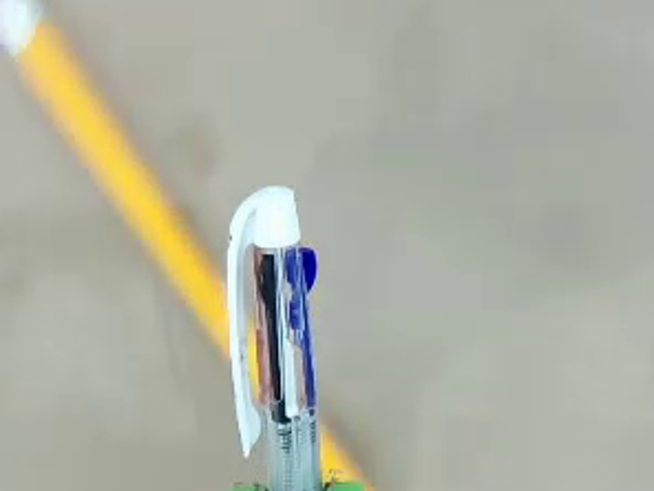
(1) depth from camera for the yellow-orange pencil at (157, 211)
a: 18.6cm b: 9.2cm c: 4.6cm d: 2.3cm
Solution: a
(2) What depth would a depth sensor at the camera report for the spot at pixel (553, 436)?
a: 38.4cm b: 21.6cm c: 6.9cm d: 12.2cm
Solution: b
(3) What is the depth value of the silver-white pen at (286, 421)?
a: 13.0cm b: 6.0cm
Solution: a
(4) In the actual world, the silver-white pen at (286, 421) is how far from the yellow-orange pencil at (157, 211)?
a: 4.1cm b: 2.2cm c: 7.5cm d: 1.2cm
Solution: c
(5) What is the depth value of the spot at pixel (513, 419)?
a: 31.8cm b: 21.4cm
Solution: b
(6) the depth at the spot at pixel (644, 60)?
a: 36.0cm b: 21.7cm c: 98.9cm d: 59.7cm
Solution: b
(7) How far away from the viewer does the spot at pixel (544, 295) sit?
a: 10.0cm b: 21.3cm
Solution: b
(8) The spot at pixel (462, 78) — depth?
a: 5.8cm b: 10.9cm c: 20.5cm
Solution: c
